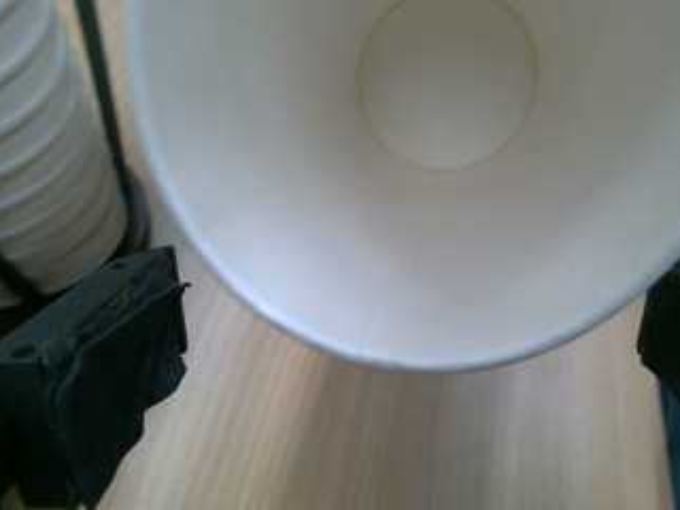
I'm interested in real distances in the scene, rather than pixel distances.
[request] Compute the norm of the vector from the spot at pixel 45,181 to the spot at pixel 26,300. Answer in a sentence.
[reply] The spot at pixel 45,181 and the spot at pixel 26,300 sit about 0.055 m from each other.
[request] Compute the norm of the vector from the spot at pixel 5,296 to the spot at pixel 593,443. Answer in a sentence.
[reply] The spot at pixel 5,296 and the spot at pixel 593,443 sit about 0.261 m from each other.
[request] Compute the norm of the vector from the spot at pixel 158,409 to the spot at pixel 402,396. Answer in a sentence.
[reply] The spot at pixel 158,409 and the spot at pixel 402,396 sit about 0.104 m from each other.
